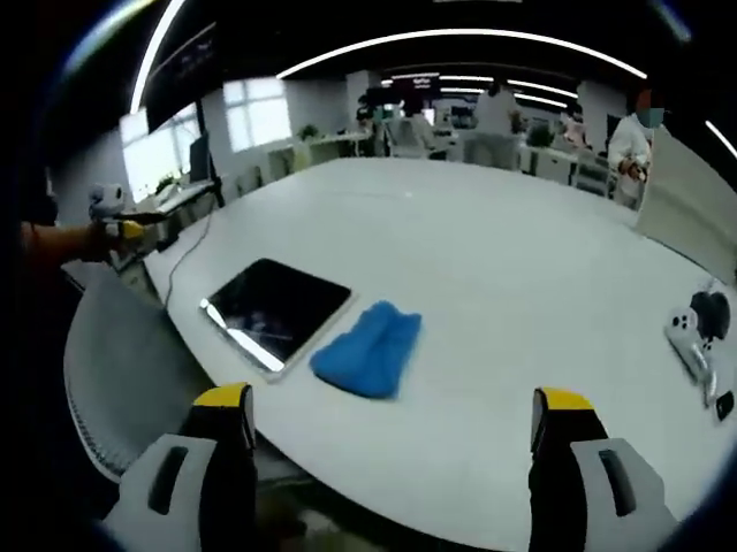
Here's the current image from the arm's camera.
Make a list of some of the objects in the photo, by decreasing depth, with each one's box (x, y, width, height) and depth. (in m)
1. green potted plant: [297, 124, 22, 17]; 3.667 m
2. black computer monitor: [365, 86, 36, 22]; 3.301 m
3. green potted plant: [527, 124, 27, 24]; 2.193 m
4. gray chair: [387, 117, 43, 42]; 2.026 m
5. gray chair: [463, 131, 56, 39]; 1.467 m
6. black computer monitor: [190, 132, 22, 51]; 0.764 m
7. black tablet: [200, 259, 151, 115]; 0.306 m
8. blue cloth: [310, 301, 111, 98]; 0.223 m

